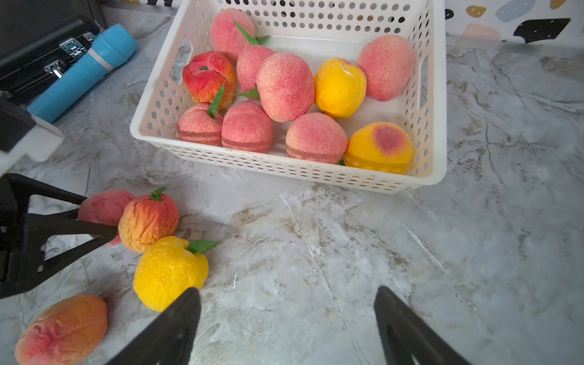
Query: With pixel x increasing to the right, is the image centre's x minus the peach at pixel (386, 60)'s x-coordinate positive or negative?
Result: negative
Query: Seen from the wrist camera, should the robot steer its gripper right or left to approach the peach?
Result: right
